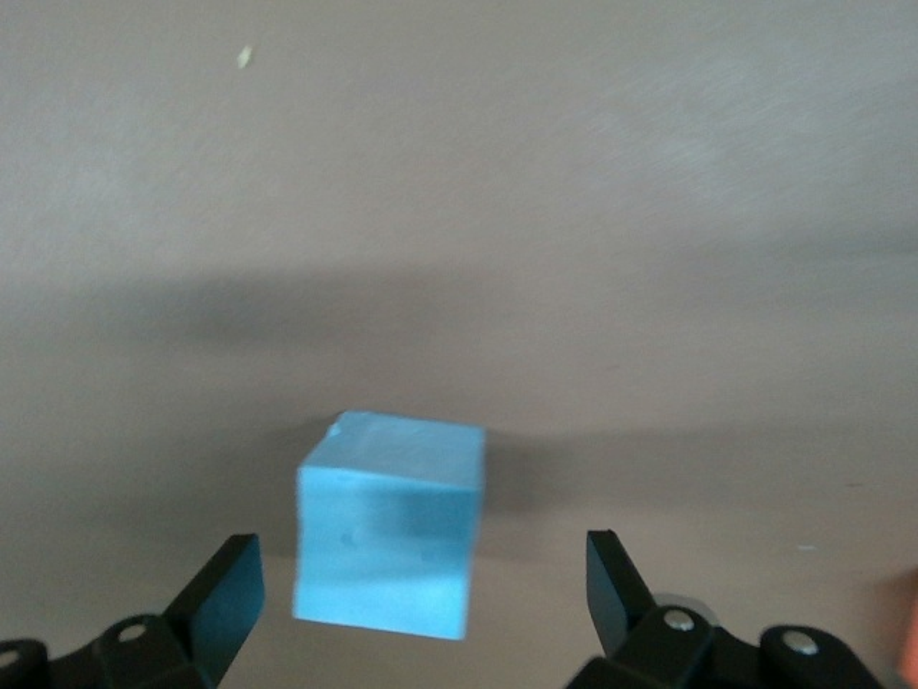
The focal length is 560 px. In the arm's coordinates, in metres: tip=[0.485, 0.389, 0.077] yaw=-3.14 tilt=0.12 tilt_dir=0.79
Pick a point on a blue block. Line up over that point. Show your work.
Blue block: at (390, 487)
Spot straight below the gripper: (434, 515)
Error right in the picture ≈ -0.015 m
Error up in the picture ≈ 0.009 m
Picture right, in the arm's axes = (cos(yaw), sin(yaw)) = (cos(-3.14), sin(-3.14)) = (-1.000, -0.002)
Picture up, in the arm's axes = (-sin(yaw), cos(yaw)) = (0.002, -1.000)
Move = error right × picture right + error up × picture up = -0.015 × (-1.000, -0.002) + 0.009 × (0.002, -1.000) = (0.015, -0.009) m
Target = tip + move = (0.485, 0.389) + (0.015, -0.009) = (0.500, 0.380) m
Length of the move = √(0.015² + (-0.009)²) = 0.017 m
Lined up before moving (within 0.02 m)? 0.017 < 0.02, so yes
